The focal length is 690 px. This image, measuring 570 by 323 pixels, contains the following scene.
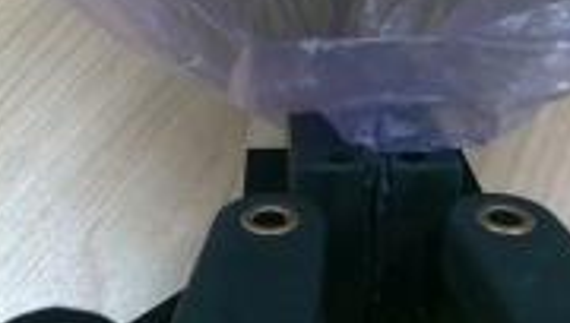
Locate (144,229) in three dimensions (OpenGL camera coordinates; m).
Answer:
(-0.029, -0.014, -0.145)

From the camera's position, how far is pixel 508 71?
4.49 inches

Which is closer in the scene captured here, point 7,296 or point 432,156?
point 432,156

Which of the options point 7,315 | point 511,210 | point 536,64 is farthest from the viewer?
point 7,315

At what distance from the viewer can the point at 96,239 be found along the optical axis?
145 mm

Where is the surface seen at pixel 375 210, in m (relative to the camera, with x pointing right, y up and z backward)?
(0.011, -0.006, -0.087)

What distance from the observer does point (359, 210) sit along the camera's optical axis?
0.283 ft

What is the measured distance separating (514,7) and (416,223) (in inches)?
2.12

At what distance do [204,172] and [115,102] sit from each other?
0.094 feet

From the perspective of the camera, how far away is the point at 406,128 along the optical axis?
0.095m

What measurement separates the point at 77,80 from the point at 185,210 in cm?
4.4

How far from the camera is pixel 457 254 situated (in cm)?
7.5

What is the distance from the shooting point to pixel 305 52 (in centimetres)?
10.8

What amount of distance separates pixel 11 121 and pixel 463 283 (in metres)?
0.121

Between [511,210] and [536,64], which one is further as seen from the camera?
[536,64]

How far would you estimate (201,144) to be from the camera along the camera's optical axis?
0.152 meters

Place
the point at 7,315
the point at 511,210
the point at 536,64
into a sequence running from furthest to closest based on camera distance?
the point at 7,315 → the point at 536,64 → the point at 511,210

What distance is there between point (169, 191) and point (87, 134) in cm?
2.5

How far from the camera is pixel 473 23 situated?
0.380 ft

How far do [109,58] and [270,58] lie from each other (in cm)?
6.8

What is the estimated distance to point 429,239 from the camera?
86mm

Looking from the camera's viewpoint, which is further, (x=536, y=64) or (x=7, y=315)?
(x=7, y=315)

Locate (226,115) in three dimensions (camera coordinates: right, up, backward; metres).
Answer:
(-0.013, 0.011, -0.155)
